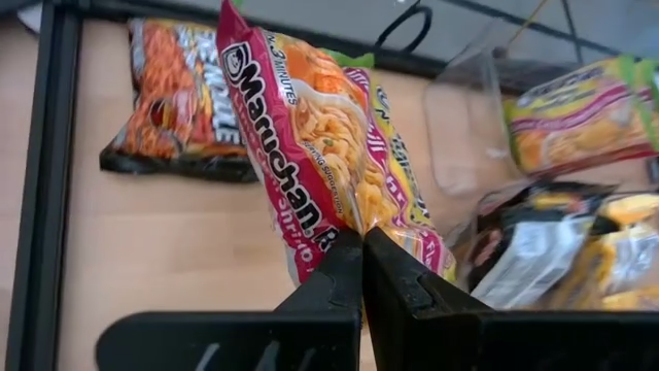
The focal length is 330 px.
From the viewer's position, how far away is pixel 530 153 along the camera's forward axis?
0.417m

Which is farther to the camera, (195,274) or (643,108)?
(643,108)

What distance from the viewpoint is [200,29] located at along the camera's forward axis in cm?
27.1

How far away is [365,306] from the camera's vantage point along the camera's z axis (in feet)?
0.293

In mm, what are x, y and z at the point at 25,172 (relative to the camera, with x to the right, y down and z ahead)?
(-203, -11, 218)

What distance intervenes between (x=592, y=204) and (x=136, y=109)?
14.88 inches

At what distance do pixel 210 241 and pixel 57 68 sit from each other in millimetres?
162

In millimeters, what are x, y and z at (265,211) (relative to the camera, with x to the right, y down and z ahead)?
(-58, 20, 290)

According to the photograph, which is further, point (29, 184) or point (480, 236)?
point (480, 236)

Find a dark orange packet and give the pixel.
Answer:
(170, 103)

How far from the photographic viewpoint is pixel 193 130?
244mm

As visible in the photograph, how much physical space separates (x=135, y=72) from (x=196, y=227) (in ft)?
0.402

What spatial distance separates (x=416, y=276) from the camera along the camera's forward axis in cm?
7.0

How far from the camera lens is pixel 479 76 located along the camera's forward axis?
1.426 feet

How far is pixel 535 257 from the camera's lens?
0.265 meters

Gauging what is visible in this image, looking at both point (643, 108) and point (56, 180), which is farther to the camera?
point (643, 108)

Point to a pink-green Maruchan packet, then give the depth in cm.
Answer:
[310,135], 10.6 cm

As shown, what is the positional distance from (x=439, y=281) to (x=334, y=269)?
0.022 metres

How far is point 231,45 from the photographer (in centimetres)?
11.7
